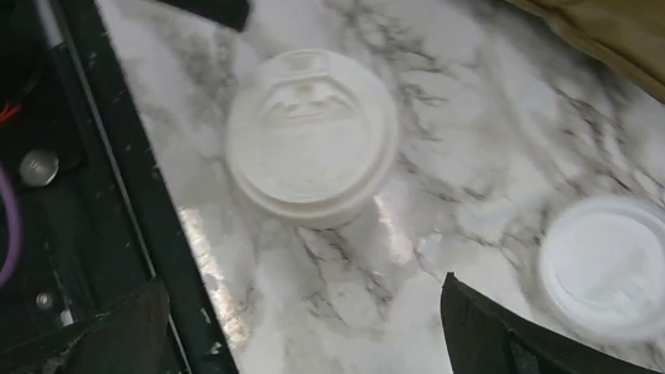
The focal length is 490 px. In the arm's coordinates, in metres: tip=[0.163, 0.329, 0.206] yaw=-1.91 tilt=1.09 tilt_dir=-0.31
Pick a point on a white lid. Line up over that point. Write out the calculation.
White lid: pixel (616, 265)
Where the gripper would land: (328, 319)
Gap right in the image ≈ 0.188 m
Gap up in the image ≈ 0.030 m
Image right, in the arm's axes = (cos(yaw), sin(yaw)) = (cos(-1.91), sin(-1.91)) = (-0.333, -0.943)
Image up, in the arm's axes = (-sin(yaw), cos(yaw)) = (0.943, -0.333)
Move = gap right × image right + gap up × image up = 0.188 × (-0.333, -0.943) + 0.030 × (0.943, -0.333) = (-0.034, -0.187) m
New position = tip + move = (0.163, 0.329) + (-0.034, -0.187) = (0.129, 0.142) m
Length of the move = √((-0.034)² + (-0.187)²) = 0.190 m
Lined up to begin with (within 0.02 m)? 0.190 ≥ 0.02, so no
